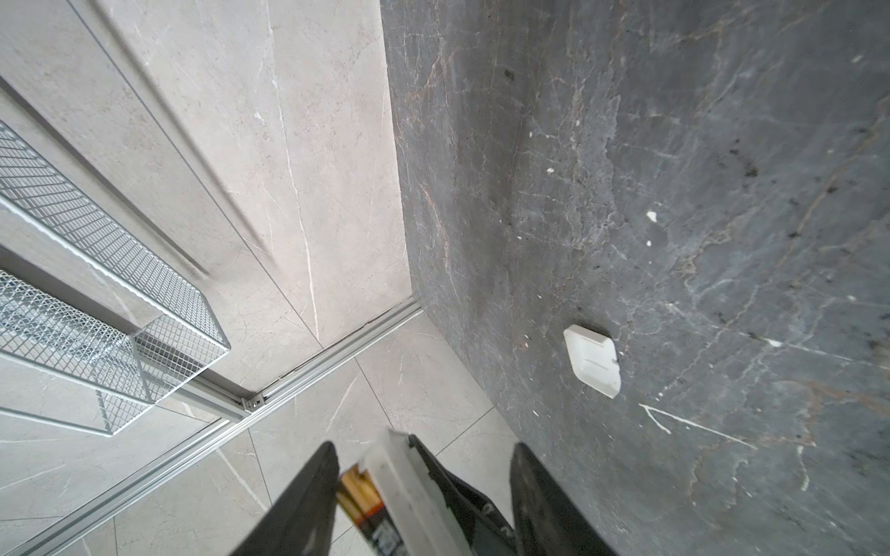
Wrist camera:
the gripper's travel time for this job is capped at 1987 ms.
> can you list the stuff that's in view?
there's a dark grey marbled surface, a small white plastic piece, black gripper fingers with a white, black and orange-gold object between them, a metal rail, white wire mesh racks and pale tiles.
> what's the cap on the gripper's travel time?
the travel time is capped at 1987 ms.
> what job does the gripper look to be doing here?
it seems to be handling a small object over a dark marbled surface, maybe picking up or placing pieces.
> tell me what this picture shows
it's a close view from a gripper with dark fingers over a grey marbled surface with a small white piece on it, next to pale tiles, a metal rail and white wire racks.
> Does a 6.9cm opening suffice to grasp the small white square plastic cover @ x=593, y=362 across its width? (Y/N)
Y
